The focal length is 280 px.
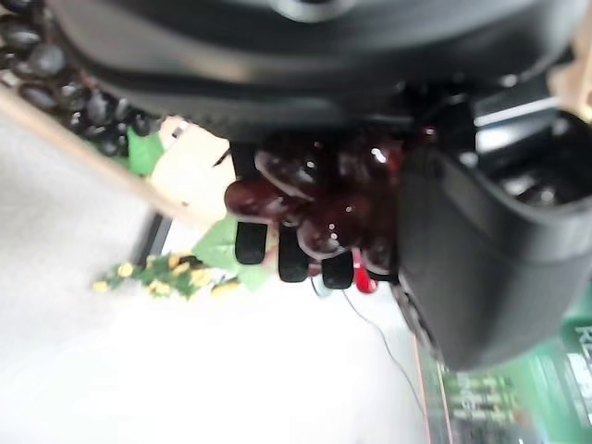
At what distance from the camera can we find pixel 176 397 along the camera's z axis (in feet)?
2.034

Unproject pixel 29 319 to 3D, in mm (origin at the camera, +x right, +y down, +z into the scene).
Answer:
(-442, 137, 437)

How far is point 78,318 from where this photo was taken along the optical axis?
49.3 centimetres

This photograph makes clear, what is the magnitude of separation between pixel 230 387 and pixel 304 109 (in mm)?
846

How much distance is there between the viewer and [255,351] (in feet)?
2.779

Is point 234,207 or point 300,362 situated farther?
point 300,362

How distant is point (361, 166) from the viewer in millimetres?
73

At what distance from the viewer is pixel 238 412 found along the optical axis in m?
0.752

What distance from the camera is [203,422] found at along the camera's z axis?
66.7 cm

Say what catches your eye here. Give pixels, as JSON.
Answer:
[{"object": "dark red berries", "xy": [319, 199]}]

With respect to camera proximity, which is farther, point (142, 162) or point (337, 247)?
point (142, 162)

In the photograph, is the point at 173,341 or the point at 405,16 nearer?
the point at 405,16

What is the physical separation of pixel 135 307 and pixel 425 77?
678mm

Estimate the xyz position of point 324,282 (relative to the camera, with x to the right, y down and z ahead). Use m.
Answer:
(0.006, 0.022, 0.122)

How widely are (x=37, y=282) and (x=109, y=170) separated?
1.230 ft

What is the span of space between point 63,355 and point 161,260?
0.210 metres

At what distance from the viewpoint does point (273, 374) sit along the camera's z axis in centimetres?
88.4

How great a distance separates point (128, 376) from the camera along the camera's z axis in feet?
1.786
